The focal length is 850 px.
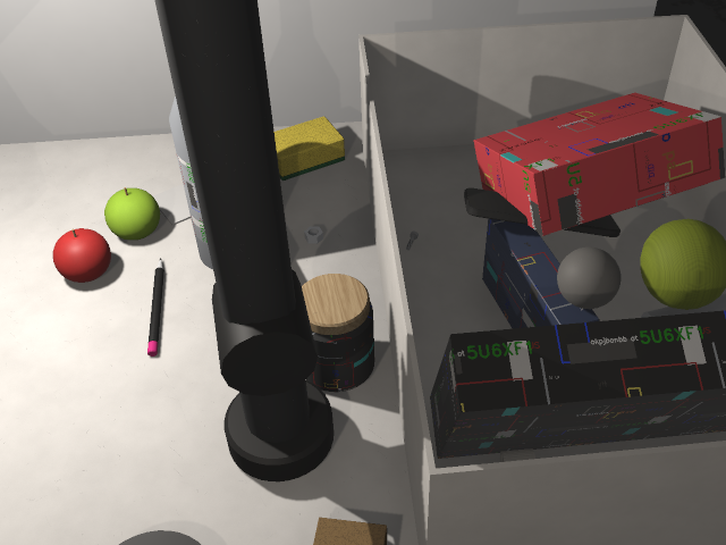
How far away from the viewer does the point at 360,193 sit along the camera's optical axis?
1.06 m

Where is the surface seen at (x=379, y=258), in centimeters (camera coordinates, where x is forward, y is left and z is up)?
(95.4, -1.9, 1.6)

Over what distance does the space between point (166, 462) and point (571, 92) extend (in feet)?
2.20

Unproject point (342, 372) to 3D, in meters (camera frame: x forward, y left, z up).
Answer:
(0.818, 0.020, -0.096)

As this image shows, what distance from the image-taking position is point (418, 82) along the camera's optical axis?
1054 millimetres

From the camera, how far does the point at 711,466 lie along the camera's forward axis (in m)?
0.60

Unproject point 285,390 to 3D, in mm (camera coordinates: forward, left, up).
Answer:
(695, 63, -96)

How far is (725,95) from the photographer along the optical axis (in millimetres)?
934

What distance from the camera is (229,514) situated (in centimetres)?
75.3

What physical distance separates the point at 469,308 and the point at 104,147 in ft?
1.82

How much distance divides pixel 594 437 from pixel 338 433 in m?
0.24

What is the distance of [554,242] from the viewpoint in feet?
3.24

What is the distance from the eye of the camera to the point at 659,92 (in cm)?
109.3

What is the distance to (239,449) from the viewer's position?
0.76m

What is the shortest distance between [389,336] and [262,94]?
0.41 meters

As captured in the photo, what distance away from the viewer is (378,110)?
3.537 feet
